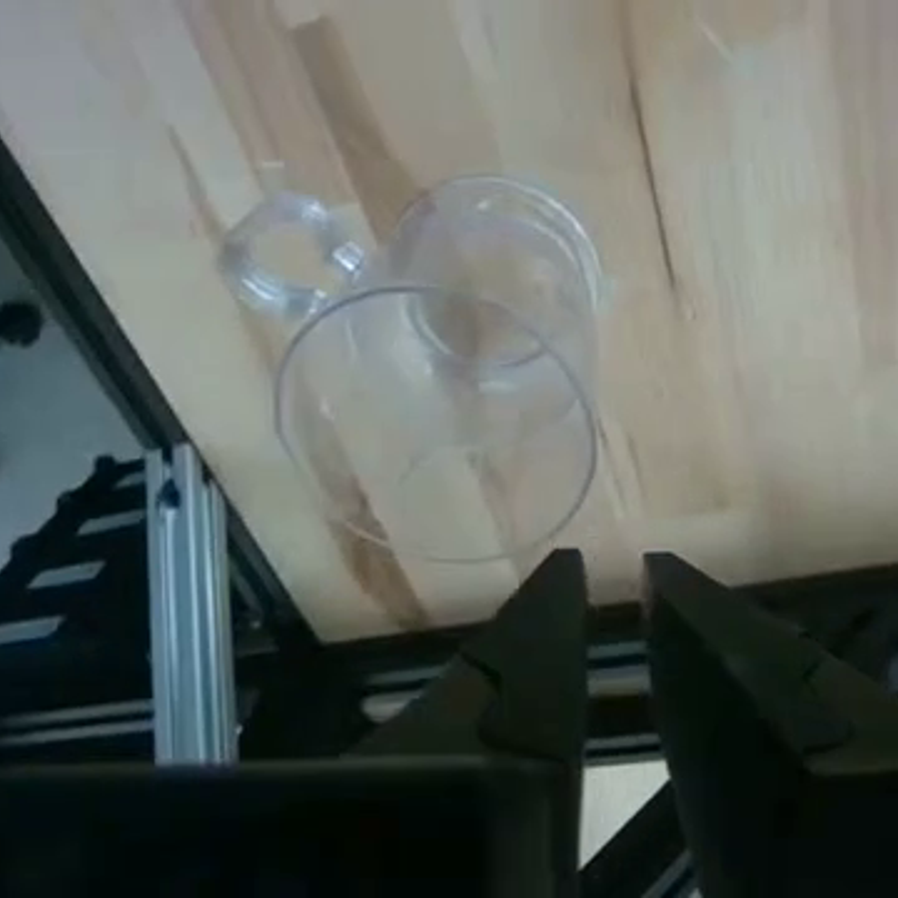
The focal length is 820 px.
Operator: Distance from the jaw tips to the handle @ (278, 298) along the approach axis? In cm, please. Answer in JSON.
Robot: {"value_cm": 15.4}
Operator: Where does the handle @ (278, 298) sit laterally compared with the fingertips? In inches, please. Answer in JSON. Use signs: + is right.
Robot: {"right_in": -3.7}
